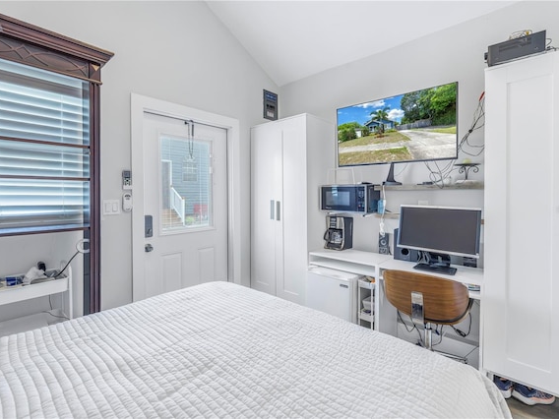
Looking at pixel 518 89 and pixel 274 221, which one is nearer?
pixel 518 89

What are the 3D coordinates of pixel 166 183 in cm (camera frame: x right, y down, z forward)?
(-108, -25, 273)

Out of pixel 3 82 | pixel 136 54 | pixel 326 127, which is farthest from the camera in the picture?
pixel 326 127

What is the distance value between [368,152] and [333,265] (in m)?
1.16

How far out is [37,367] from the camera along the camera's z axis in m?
1.01

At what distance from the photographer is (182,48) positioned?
2703 mm

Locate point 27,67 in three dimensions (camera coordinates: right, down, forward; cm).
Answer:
(-151, -85, 170)

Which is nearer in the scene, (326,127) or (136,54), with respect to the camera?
(136,54)

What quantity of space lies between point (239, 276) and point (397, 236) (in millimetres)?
1734

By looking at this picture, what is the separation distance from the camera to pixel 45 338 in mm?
1228

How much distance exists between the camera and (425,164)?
2543 millimetres

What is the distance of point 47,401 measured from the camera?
0.84 metres

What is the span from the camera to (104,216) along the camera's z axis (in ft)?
7.39

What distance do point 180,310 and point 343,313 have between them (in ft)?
4.96

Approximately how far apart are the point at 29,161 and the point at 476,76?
324cm

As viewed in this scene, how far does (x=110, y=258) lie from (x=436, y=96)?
3006 millimetres

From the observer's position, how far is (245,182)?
10.9 feet

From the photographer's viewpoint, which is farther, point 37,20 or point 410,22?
point 410,22

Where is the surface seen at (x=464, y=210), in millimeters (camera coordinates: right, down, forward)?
(1361, 11, 2132)

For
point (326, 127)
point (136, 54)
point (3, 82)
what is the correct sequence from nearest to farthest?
point (3, 82), point (136, 54), point (326, 127)

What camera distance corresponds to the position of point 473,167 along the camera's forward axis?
2300 mm

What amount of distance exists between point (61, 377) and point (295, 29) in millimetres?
3179

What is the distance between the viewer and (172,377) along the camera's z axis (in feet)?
3.19
